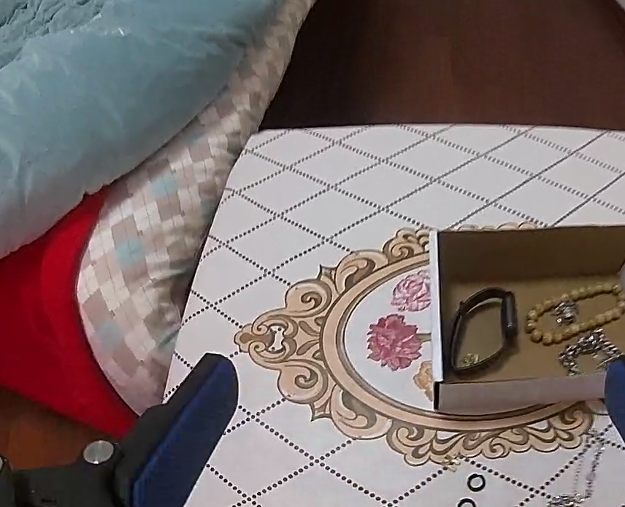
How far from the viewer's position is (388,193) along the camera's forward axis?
0.440 meters

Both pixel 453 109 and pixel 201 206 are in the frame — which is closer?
pixel 201 206

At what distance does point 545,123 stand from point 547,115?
0.133 ft

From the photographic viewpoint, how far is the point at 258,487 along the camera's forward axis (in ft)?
1.012

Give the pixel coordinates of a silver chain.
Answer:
(590, 351)

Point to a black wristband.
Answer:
(483, 330)

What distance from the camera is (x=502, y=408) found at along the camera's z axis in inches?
11.68

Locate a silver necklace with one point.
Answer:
(578, 478)

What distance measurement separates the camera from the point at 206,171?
52.5 centimetres

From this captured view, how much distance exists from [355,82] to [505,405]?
1.199 metres

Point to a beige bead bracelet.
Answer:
(574, 310)

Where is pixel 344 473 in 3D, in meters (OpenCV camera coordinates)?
(0.017, 0.161, 0.302)

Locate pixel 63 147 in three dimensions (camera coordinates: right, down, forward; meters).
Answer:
(-0.259, -0.099, 0.398)

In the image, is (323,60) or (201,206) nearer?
(201,206)

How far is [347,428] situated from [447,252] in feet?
0.512

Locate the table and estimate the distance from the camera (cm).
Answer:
[341, 206], 44.3 cm

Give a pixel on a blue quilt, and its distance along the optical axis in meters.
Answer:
(86, 44), 0.440 meters

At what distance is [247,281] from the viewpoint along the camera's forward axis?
41.6 centimetres

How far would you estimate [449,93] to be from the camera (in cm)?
119.9

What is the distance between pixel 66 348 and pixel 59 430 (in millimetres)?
641

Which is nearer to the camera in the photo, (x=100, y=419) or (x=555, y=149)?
(x=555, y=149)

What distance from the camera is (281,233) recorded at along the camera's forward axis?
439 millimetres

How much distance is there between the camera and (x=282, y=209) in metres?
0.456
